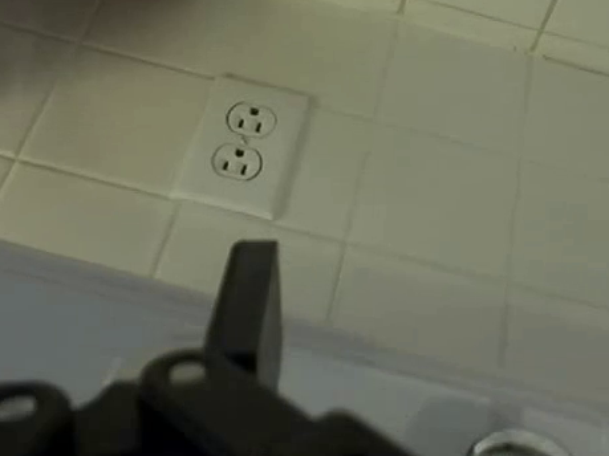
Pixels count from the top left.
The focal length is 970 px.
measured depth of the surface at (548,211) - 27.9 inches
the surface at (583,196) depth estimate - 28.4 inches
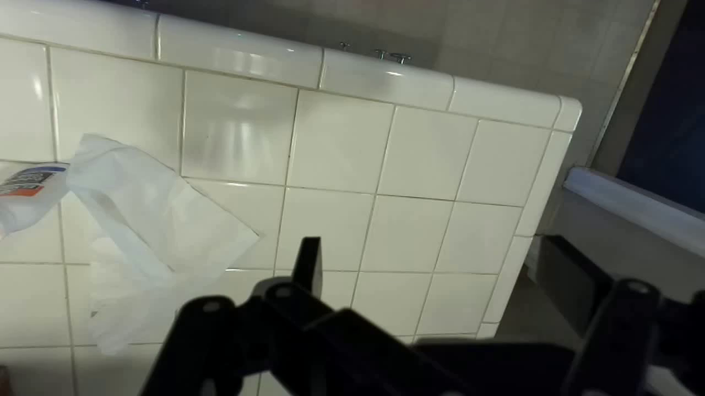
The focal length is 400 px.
measured depth of the surface at (455,308) - 24.8 inches
the surface at (287,72) depth estimate - 16.4 inches
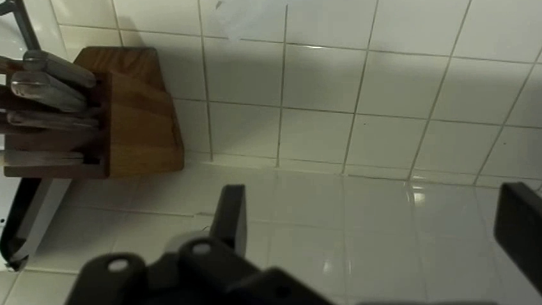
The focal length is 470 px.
measured depth of the surface at (320,140) - 30.2 inches
the surface at (304,138) depth estimate - 30.1 inches
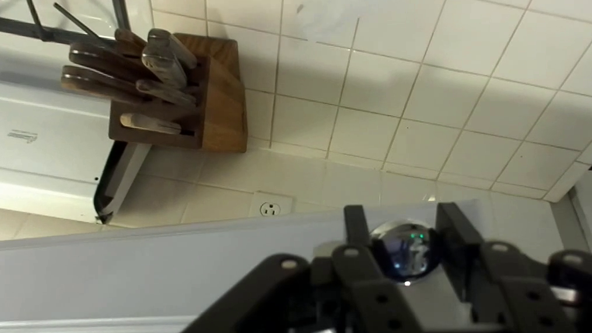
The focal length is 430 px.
measured depth of the surface at (460,123) - 29.4 inches
the surface at (254,48) depth estimate - 27.4 inches
